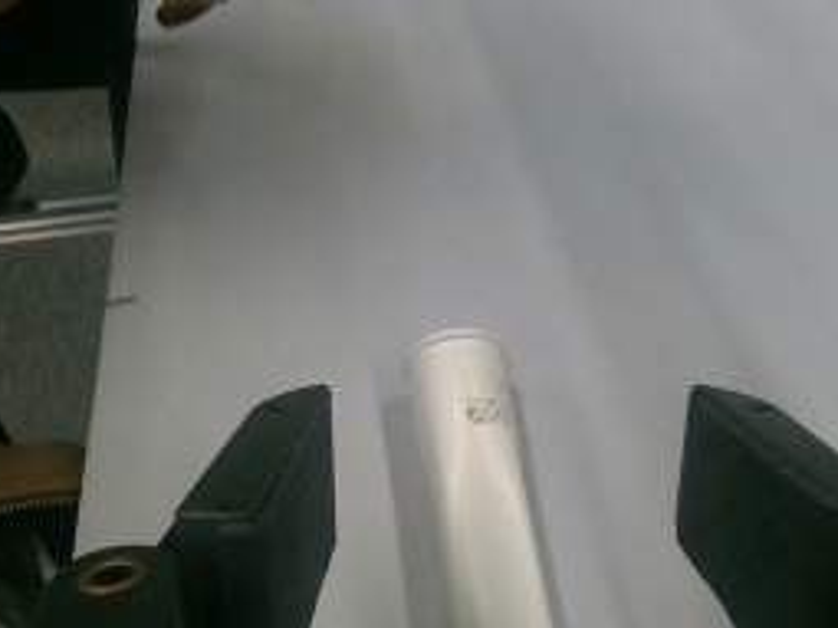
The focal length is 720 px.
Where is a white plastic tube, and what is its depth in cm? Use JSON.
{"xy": [455, 366], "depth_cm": 16.8}
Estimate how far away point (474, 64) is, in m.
0.276
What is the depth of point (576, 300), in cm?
21.3
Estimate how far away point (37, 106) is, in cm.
134.8
